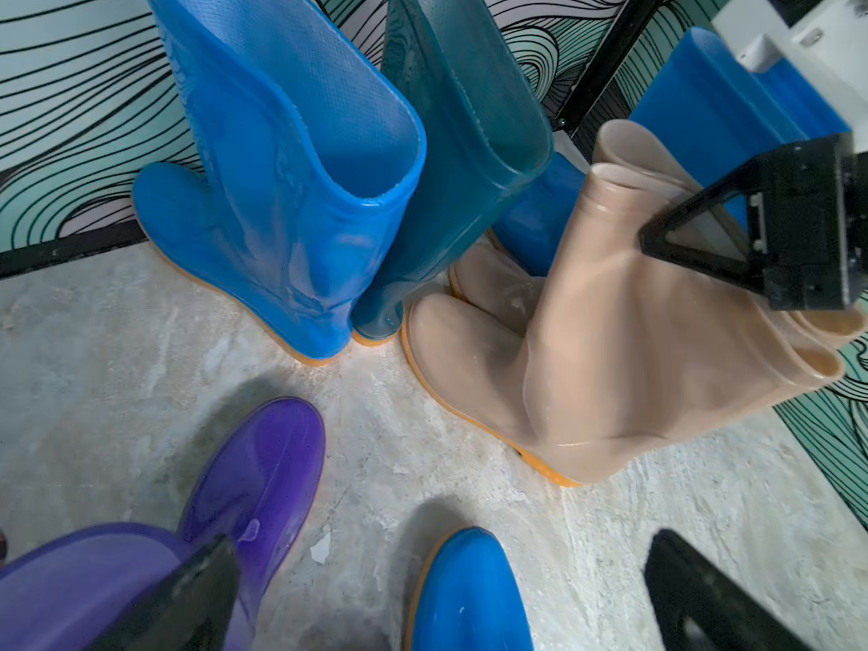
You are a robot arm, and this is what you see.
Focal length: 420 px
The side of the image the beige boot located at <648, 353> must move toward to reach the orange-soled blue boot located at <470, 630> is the left.
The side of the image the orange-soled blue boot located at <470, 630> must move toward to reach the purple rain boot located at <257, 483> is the left.
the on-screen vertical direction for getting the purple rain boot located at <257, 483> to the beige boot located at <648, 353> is up
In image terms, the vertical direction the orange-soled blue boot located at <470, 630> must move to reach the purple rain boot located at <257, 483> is up.
